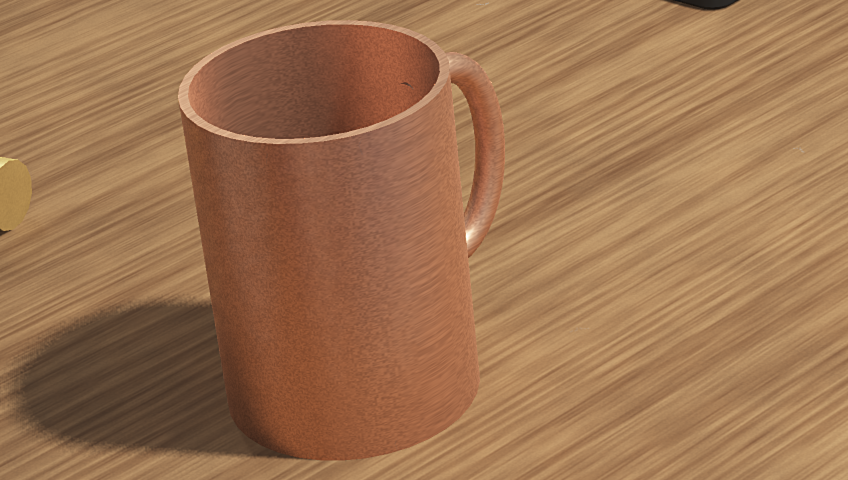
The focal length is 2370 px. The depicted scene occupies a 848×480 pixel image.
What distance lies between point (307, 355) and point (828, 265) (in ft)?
0.648

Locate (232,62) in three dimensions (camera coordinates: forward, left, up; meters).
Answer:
(0.744, 0.060, 0.056)

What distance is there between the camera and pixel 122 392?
783 millimetres

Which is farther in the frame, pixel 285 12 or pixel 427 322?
pixel 285 12

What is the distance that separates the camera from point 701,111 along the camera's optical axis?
3.007 ft

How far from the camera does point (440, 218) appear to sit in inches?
28.21

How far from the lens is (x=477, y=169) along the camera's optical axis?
789 mm

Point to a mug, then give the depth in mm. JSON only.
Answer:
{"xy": [341, 231], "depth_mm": 697}

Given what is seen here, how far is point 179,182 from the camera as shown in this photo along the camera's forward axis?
90.6cm

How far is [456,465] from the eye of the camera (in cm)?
73.0

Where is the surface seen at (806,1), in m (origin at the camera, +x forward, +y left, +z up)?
(0.993, -0.160, 0.100)

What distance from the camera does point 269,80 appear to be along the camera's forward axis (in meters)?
0.756

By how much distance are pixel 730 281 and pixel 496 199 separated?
8.6 centimetres

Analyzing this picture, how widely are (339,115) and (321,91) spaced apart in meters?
0.010

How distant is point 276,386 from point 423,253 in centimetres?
6.3

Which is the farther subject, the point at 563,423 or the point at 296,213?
the point at 563,423

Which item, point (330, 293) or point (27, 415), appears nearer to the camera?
point (330, 293)

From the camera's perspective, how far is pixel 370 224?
699mm
